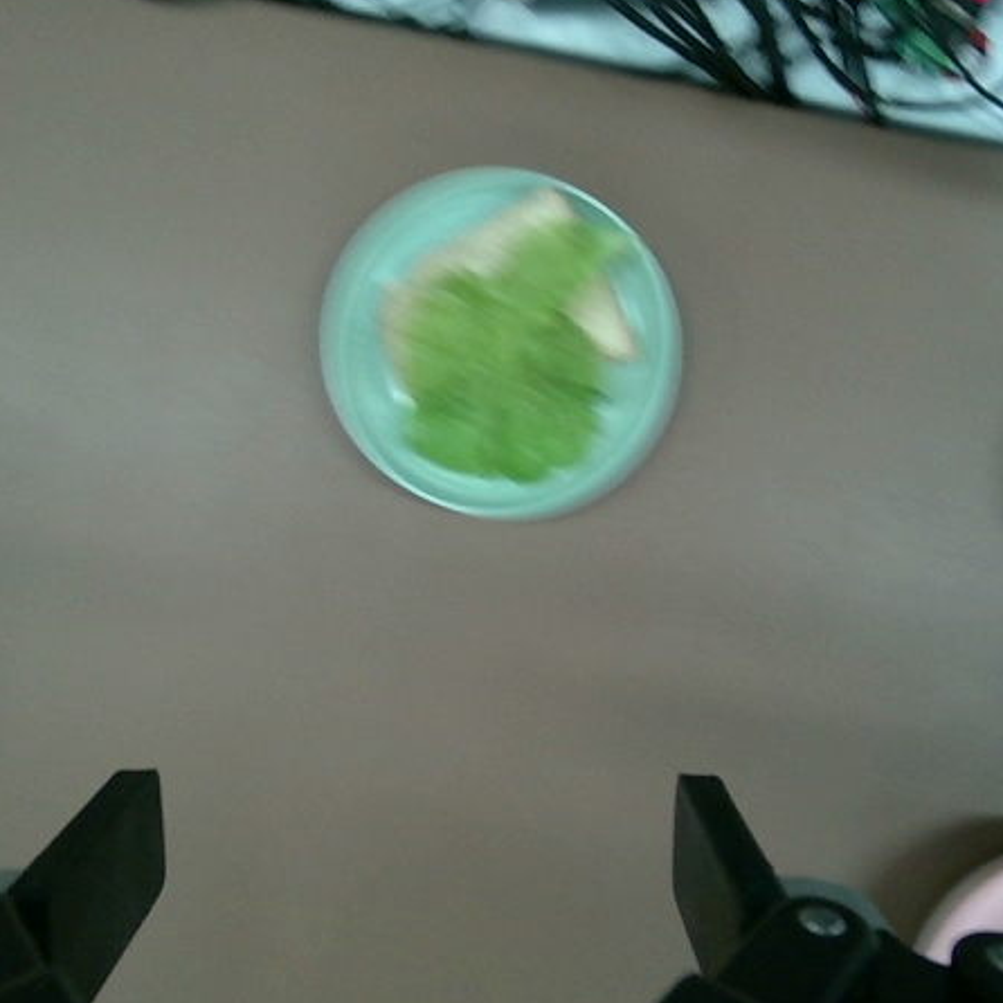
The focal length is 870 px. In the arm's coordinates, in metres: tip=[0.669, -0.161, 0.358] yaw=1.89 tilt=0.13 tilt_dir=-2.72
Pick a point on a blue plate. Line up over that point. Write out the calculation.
Blue plate: pixel (444, 208)
Going straight down, the gripper lands at: (466, 625)
Error right in the image: about -0.007 m
Error up in the image: about 0.244 m
Image right, in the arm's axes = (cos(yaw), sin(yaw)) = (cos(1.89), sin(1.89)) = (-0.314, 0.949)
Image up, in the arm's axes = (-sin(yaw), cos(yaw)) = (-0.949, -0.314)
Move = error right * image right + error up * image up = -0.007 * (-0.314, 0.949) + 0.244 * (-0.949, -0.314) = (-0.229, -0.083) m
Goal = tip + move = (0.669, -0.161) + (-0.229, -0.083) = (0.440, -0.244) m
Length of the move = sqrt((-0.229)^2 + (-0.083)^2) = 0.244 m
Already lined up (within 0.02 m)? 0.244 >= 0.02, so no
